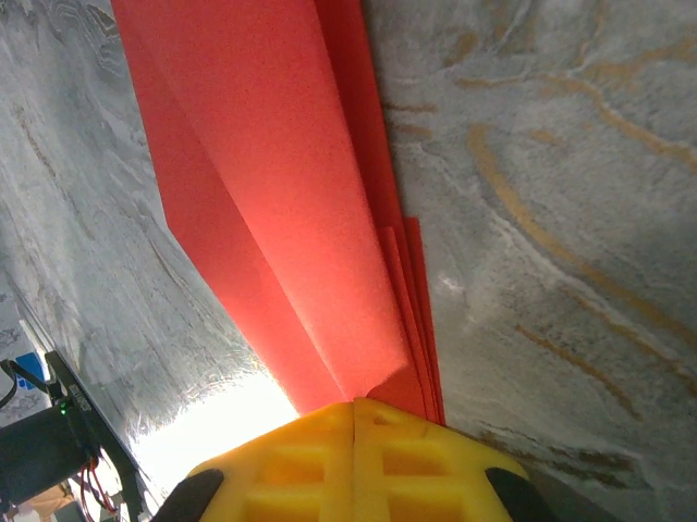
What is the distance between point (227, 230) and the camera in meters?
0.111

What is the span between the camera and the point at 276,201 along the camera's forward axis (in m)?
0.090

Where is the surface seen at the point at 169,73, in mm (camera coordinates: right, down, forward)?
(-46, -48, 108)

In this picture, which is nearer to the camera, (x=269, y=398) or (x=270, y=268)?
(x=270, y=268)

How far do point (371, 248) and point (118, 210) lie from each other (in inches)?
5.68

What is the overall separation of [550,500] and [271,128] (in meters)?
0.082

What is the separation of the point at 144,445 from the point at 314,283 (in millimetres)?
234

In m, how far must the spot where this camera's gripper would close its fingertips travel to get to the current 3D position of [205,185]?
0.071

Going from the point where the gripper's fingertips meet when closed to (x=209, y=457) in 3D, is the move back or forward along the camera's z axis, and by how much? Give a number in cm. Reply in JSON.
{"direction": "forward", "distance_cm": 8.5}

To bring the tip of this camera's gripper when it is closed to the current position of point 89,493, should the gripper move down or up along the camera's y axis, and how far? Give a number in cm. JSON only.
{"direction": "down", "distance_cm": 18.2}

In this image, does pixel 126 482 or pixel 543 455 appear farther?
pixel 126 482

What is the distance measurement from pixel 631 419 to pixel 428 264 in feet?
0.115

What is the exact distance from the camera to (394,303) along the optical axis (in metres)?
0.075

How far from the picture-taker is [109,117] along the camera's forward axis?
15.5 centimetres

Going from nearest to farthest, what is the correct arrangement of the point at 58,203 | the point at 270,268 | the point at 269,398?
the point at 270,268 < the point at 269,398 < the point at 58,203

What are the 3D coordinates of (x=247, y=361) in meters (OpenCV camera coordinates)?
(-0.031, 0.030, 0.129)

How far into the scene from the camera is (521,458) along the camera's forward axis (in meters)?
0.069

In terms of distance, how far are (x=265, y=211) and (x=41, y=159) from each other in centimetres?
22.6

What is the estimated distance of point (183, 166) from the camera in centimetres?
11.9

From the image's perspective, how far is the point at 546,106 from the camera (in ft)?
0.171

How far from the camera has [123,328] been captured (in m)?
0.219

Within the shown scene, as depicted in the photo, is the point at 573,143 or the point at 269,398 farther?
the point at 269,398

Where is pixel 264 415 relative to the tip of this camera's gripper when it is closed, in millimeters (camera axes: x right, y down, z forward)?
(-28, 12, 37)

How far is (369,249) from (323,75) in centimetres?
3.0

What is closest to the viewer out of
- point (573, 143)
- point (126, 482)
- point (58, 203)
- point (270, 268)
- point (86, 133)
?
point (573, 143)

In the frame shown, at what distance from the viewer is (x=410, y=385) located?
0.256 ft

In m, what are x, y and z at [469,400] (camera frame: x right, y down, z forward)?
(0.021, 0.024, 0.073)
